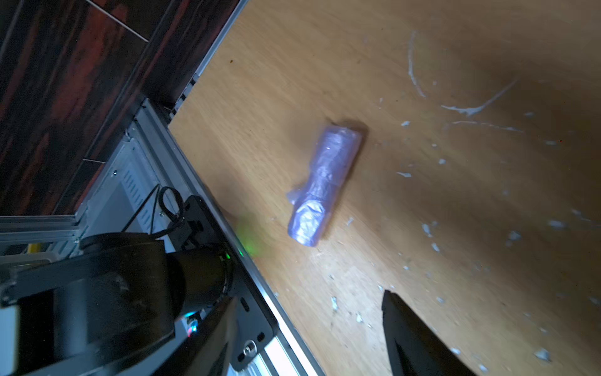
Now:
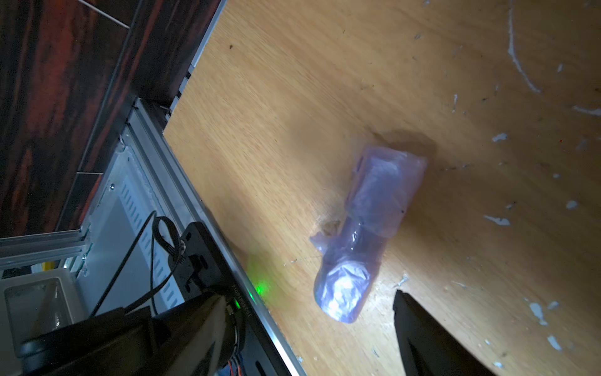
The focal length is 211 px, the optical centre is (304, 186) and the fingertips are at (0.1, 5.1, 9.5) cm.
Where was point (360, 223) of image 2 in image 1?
[319, 175]
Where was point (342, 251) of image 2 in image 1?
[307, 194]
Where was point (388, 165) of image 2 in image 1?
[335, 136]
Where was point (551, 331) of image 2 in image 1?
[433, 240]
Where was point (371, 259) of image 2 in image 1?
[326, 199]
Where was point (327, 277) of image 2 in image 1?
[296, 214]
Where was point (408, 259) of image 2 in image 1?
[352, 205]
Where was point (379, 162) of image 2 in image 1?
[330, 134]
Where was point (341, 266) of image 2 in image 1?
[305, 204]
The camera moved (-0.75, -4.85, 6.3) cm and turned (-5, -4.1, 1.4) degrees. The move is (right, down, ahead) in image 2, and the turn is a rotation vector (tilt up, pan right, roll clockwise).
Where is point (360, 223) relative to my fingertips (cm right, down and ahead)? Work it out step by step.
In image 1: (319, 175)
Lens distortion: small
Without the rotation = (319, 175) rotated by (5, 4.1, -1.4) degrees = (334, 156)
Parallax in y = 156 − 223 = -67 px
Pixels from centre = 156 − 186 = -30 px
Depth = (focal length × move down − pixels from centre × move ahead) ÷ parallax = (211 × (-4.85) − (-30) × 6.3) ÷ (-67) = (-1023.35 − (-189)) ÷ (-67) = -834.35 ÷ (-67) = 12.5 cm
Right of the camera ≈ 3.3 cm
Down from the camera ≈ 2.0 cm
Offset = (right, down, depth) − fingertips = (3.3, 2.0, 12.5) − (0.1, 5.1, 9.5) = (3.2, -3.1, 3.0) cm
Is that point where the fingertips would close? no
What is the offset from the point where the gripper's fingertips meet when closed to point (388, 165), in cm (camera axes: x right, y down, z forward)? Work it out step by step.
In image 1: (335, 136)
Lens distortion: small, but non-square pixels can throw off triangulation
Estimated depth ≈ 12.8 cm
Right of the camera = (x − centre x) × depth ÷ focal length = (388 − 304) × 12.8 ÷ 211 = 5.1 cm
Down from the camera = (y − centre y) × depth ÷ focal length = (165 − 186) × 12.8 ÷ 211 = -1.3 cm
Offset = (right, down, depth) − fingertips = (5.1, -1.3, 12.8) − (0.1, 5.1, 9.5) = (5.0, -6.4, 3.3) cm
Is that point where the fingertips would close? no
